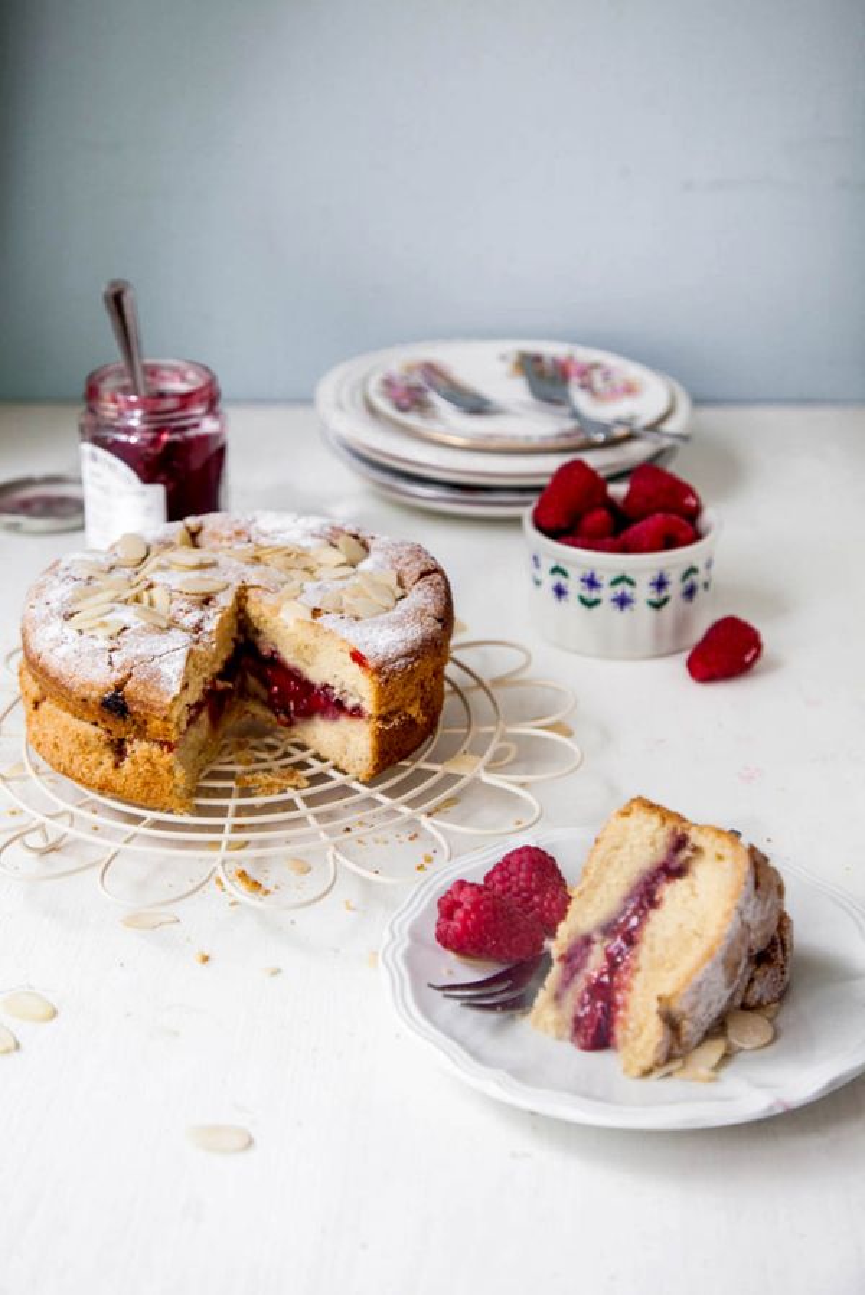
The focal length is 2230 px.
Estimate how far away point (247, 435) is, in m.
1.352
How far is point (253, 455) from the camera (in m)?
1.319
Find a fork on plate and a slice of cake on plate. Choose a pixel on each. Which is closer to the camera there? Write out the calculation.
Fork on plate: pixel (562, 396), depth ≈ 125.5 cm
Slice of cake on plate: pixel (663, 938), depth ≈ 81.1 cm
Comparison: 81.1 < 125.5
Closer to the camera: slice of cake on plate
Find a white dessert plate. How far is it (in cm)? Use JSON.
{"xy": [454, 460], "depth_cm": 119.5}
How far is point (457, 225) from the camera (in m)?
1.341
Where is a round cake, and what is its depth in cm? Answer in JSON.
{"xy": [232, 651], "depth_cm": 99.0}
